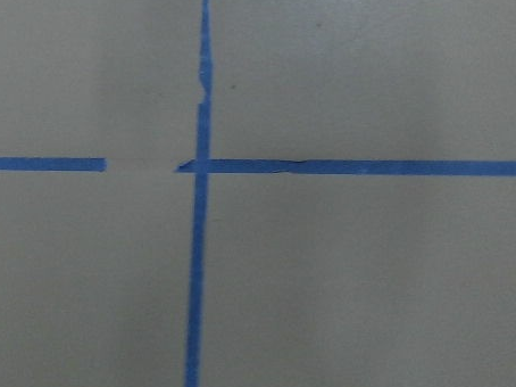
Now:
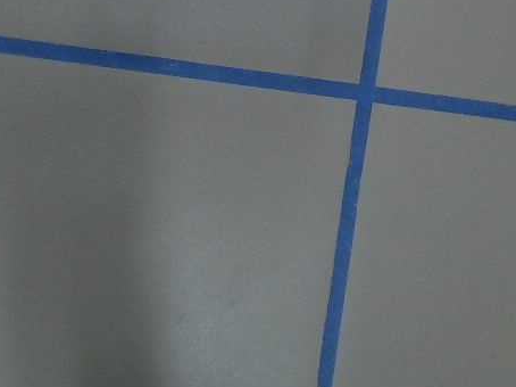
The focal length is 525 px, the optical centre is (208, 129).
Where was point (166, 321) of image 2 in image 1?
out of view
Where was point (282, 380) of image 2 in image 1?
out of view
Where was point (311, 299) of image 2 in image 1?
out of view
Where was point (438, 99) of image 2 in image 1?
out of view
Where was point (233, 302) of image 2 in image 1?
out of view
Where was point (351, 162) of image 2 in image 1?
out of view
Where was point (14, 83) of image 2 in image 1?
[482, 202]
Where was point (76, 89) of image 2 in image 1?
out of view
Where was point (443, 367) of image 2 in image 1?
out of view
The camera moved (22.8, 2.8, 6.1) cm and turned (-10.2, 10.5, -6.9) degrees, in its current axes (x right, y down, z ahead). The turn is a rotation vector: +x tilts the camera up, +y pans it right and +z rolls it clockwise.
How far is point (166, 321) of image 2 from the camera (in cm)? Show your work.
Same point in image 1: out of view, so can't triangulate
Depth by eye ≈ 32.5 cm
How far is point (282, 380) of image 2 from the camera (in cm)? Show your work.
Same point in image 1: out of view, so can't triangulate
Depth by eye ≈ 32.8 cm
